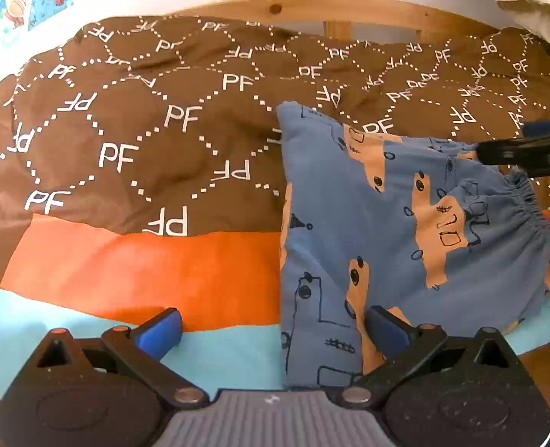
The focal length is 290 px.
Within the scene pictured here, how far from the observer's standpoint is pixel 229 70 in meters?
0.309

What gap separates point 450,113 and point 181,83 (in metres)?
0.292

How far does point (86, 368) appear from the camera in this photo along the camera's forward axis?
0.058 meters

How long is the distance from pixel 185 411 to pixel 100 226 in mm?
167

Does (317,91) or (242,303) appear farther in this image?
(317,91)

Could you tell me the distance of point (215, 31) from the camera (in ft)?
1.068

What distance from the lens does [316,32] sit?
0.415 metres

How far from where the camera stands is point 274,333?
0.505ft

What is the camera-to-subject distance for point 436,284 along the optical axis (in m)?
0.169

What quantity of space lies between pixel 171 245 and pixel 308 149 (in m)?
0.116

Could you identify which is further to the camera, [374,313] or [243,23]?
[243,23]

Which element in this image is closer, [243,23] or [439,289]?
[439,289]

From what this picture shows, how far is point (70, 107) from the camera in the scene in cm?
20.5

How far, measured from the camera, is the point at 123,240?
0.577 ft

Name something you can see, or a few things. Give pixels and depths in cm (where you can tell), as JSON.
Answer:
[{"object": "brown quilt", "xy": [146, 129], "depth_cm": 22.6}, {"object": "cream cloth", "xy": [531, 10]}]

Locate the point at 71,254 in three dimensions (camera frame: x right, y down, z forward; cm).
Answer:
(-13.5, 1.8, 15.3)

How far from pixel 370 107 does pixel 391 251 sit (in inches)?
7.77

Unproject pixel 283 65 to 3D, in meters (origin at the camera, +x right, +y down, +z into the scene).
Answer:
(0.011, -0.216, 0.347)
